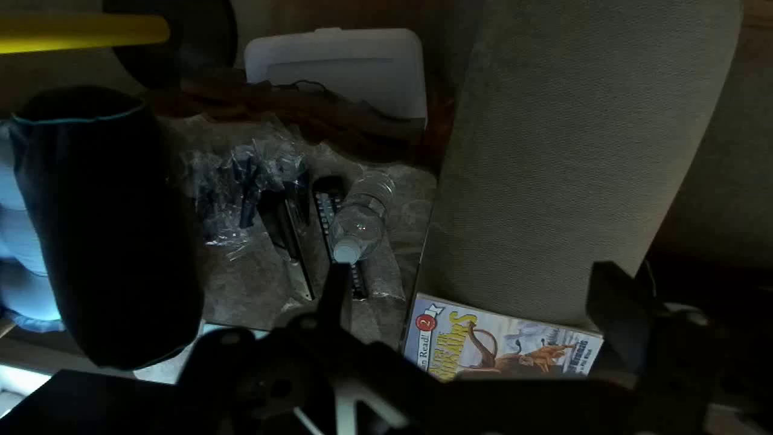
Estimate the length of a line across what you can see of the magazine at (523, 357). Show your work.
Physical size ≈ 22.8 cm
Edges: (407, 331), (588, 372)
Size in the image = √((588 - 407)² + (372 - 331)²) = 186 px
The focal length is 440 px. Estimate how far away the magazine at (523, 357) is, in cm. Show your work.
Distance from the camera = focal length · physical size / size in the image = 440 · 22.8 / 186 = 53.9 cm
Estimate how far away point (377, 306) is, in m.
0.739
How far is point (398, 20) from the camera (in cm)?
104.9
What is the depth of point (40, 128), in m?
0.503
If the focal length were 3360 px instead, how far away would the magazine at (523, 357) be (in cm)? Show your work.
Distance from the camera = focal length · physical size / size in the image = 3360 · 22.8 / 186 = 411.9 cm
